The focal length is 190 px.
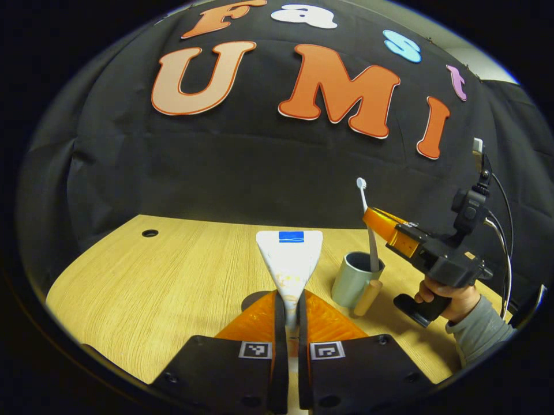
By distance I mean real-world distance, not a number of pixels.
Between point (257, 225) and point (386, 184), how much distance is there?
1.744 feet

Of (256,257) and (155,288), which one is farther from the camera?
(256,257)

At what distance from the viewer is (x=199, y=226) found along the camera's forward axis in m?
0.617

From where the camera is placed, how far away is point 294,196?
64.4 centimetres

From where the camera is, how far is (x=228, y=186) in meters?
0.609

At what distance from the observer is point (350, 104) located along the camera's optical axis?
19.22 inches

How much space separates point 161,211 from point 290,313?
708mm

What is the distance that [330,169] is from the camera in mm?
602

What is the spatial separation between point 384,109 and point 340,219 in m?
0.520

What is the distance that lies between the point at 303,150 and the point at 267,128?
0.458 ft

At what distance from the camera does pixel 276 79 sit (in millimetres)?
448

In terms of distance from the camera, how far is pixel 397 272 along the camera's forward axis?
1.368 feet

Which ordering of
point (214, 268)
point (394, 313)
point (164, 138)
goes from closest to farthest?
point (394, 313) < point (214, 268) < point (164, 138)

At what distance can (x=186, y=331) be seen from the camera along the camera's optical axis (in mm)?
204

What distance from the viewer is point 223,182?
601 millimetres

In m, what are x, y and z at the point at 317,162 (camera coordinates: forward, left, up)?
(0.590, -0.132, 0.173)

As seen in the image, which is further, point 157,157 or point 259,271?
point 157,157

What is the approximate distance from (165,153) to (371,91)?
75.6cm

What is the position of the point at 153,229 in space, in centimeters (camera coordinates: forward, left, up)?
(54.4, 44.0, -8.2)

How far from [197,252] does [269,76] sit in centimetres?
63.6

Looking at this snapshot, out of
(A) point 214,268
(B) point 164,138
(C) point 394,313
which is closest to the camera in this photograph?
(C) point 394,313

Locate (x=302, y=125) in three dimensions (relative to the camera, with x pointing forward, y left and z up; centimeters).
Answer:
(53.0, -7.7, 29.5)
